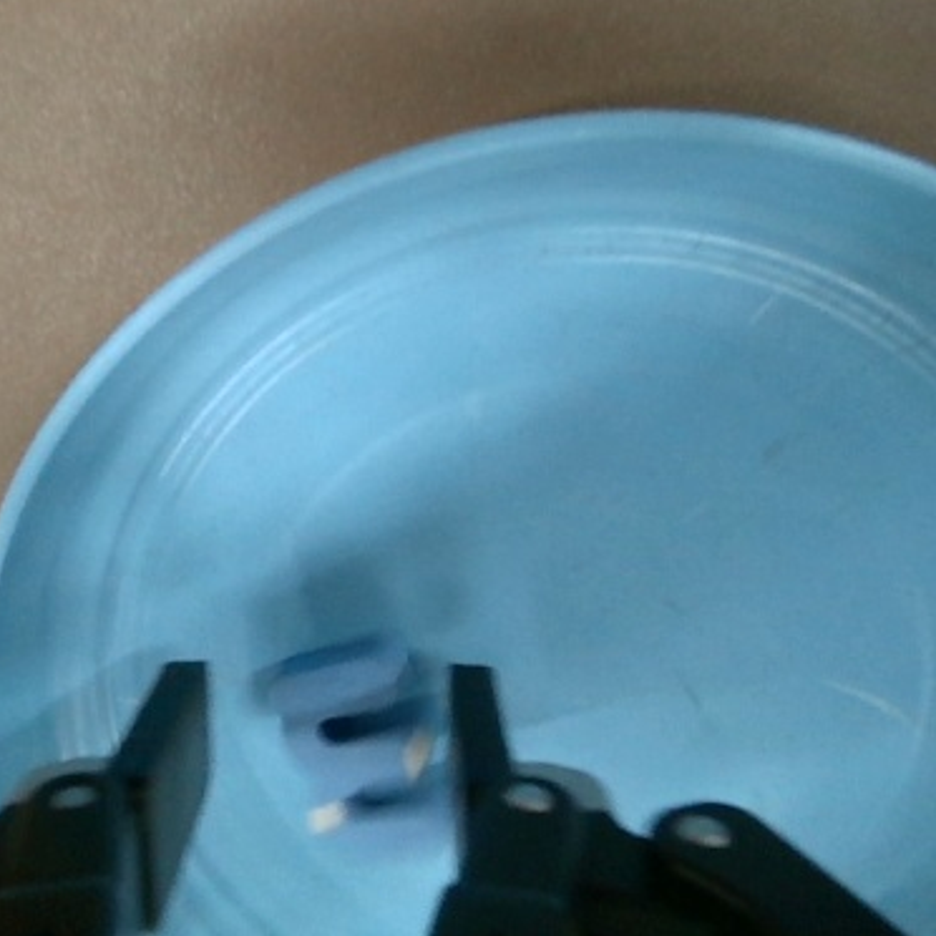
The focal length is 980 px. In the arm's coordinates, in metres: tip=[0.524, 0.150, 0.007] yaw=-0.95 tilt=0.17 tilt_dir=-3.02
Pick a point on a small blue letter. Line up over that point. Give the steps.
Small blue letter: pixel (348, 728)
Going straight down, the gripper lands at: (326, 743)
Offset right in the picture ≈ 0.004 m
Offset up in the picture ≈ 0.002 m
Picture right, in the arm's axes = (cos(yaw), sin(yaw)) = (cos(-0.95), sin(-0.95)) = (0.582, -0.813)
Picture up, in the arm's axes = (-sin(yaw), cos(yaw)) = (0.813, 0.582)
Move = offset right × picture right + offset up × picture up = 0.004 × (0.582, -0.813) + 0.002 × (0.813, 0.582) = (0.004, -0.002) m
New position = tip + move = (0.524, 0.150) + (0.004, -0.002) = (0.528, 0.148) m
Distance to move = √(0.004² + (-0.002)²) = 0.004 m
Lined up already (within 0.02 m)? 0.004 < 0.02, so yes
